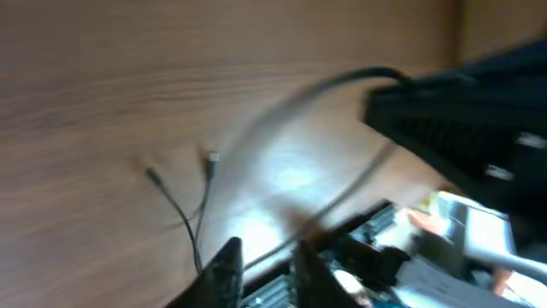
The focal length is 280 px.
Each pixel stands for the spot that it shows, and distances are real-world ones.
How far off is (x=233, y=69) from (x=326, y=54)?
18.4cm

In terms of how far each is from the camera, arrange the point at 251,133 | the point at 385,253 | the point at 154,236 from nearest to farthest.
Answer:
the point at 154,236, the point at 251,133, the point at 385,253

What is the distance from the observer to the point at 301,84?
46.2 cm

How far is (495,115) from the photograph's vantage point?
104 mm

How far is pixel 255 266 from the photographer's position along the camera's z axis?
47.4 centimetres

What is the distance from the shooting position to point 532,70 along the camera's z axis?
0.102 metres

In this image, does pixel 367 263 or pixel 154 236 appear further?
pixel 367 263

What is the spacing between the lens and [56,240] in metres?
0.301

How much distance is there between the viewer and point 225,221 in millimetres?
422

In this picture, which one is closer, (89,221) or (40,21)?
(40,21)

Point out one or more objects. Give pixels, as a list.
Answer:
- cable (345, 194)

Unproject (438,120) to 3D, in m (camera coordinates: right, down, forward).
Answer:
(0.076, -0.016, 0.128)

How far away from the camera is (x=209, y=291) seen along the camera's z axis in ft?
0.197

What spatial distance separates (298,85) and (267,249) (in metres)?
0.284

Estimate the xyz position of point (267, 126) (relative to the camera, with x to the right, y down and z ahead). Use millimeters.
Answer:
(-10, -44, 438)

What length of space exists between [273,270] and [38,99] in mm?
419

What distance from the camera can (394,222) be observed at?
2.163 feet

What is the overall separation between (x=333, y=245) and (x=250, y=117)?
1.041ft
